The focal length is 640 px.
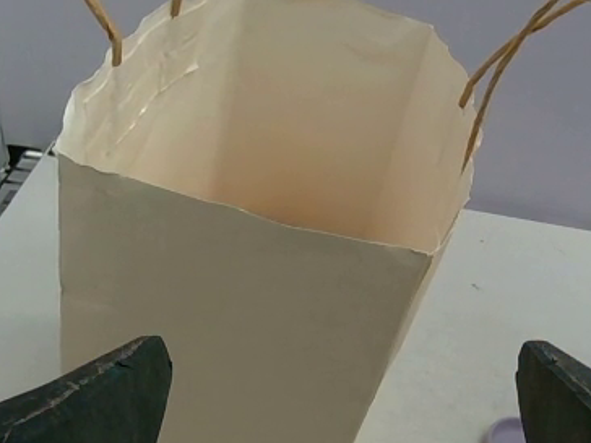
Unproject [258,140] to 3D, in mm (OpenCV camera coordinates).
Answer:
(-25, -57, 466)

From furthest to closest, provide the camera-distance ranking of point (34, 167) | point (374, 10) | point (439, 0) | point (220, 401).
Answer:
point (34, 167) > point (439, 0) > point (374, 10) > point (220, 401)

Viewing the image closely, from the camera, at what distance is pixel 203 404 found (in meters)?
0.244

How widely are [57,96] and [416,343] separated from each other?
498 mm

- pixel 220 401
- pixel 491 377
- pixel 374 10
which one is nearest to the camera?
pixel 220 401

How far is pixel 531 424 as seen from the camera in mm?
127

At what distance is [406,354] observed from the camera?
0.595 meters

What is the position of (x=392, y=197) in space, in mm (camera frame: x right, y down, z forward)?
(67, -16, 441)

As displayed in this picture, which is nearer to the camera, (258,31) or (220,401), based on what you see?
(220,401)

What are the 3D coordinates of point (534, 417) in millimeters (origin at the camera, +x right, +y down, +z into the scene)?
(50, 41, 126)

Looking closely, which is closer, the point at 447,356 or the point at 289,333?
the point at 289,333

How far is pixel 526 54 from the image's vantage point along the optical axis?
2.397ft

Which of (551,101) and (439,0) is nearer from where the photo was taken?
(439,0)

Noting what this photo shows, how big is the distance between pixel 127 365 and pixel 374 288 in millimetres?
95

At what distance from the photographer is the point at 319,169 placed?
0.466 metres

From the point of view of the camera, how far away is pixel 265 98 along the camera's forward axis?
0.449 m

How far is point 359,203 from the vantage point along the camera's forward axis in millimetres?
471

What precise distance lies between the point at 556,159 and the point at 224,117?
1.726 feet

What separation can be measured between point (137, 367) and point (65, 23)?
68.0 cm

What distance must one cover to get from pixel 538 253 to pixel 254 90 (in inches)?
19.32

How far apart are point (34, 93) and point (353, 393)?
0.664m

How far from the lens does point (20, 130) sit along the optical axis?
2.629ft

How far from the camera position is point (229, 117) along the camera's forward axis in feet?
1.487
